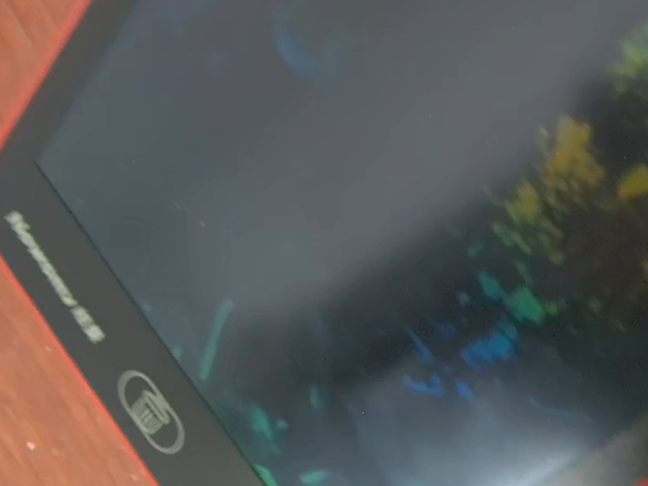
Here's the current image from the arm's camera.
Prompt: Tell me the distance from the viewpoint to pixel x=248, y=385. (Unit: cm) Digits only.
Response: 12.6

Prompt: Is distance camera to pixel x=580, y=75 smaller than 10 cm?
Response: Yes.

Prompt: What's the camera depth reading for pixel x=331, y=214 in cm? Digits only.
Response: 10.8

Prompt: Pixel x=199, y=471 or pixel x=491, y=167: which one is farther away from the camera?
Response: pixel x=199, y=471

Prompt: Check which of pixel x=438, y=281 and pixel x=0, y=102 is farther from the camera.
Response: pixel x=0, y=102

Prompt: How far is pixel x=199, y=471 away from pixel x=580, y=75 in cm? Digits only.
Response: 11.9

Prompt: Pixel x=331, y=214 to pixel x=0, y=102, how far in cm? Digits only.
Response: 9.0

